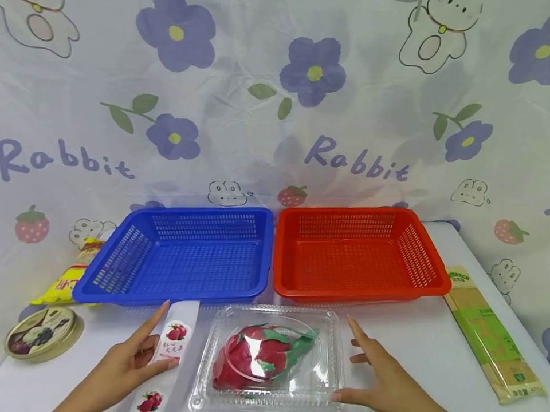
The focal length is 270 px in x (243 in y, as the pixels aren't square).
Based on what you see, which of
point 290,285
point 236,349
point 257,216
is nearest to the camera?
point 236,349

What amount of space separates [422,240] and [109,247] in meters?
0.683

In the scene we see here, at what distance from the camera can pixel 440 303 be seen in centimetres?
53.9

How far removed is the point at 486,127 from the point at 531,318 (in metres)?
0.459

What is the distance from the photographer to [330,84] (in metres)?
0.464

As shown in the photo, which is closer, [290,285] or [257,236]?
[290,285]

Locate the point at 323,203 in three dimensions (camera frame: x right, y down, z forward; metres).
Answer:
(0.123, -0.006, 0.667)

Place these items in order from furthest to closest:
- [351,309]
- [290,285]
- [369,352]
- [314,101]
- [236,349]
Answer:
[290,285] > [351,309] > [314,101] > [236,349] > [369,352]

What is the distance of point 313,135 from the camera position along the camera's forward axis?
53.6cm

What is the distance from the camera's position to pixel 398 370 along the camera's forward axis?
0.342 m

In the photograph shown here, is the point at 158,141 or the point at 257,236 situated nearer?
the point at 158,141

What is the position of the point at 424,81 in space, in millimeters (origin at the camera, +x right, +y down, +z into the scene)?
(269, -251, 448)

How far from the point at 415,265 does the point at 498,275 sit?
9.39 inches

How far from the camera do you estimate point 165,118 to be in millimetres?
547

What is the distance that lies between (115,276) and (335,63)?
2.086 feet

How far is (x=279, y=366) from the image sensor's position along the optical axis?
1.424 feet

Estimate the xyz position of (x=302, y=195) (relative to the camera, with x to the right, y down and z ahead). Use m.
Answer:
(0.068, -0.028, 0.653)

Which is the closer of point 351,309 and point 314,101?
point 314,101

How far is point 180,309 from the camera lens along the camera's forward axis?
478 millimetres

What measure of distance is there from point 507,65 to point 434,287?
1.578 feet

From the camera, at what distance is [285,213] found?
64.7 centimetres

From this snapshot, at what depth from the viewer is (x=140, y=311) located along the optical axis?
23.80 inches

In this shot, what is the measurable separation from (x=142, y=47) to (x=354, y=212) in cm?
54.7
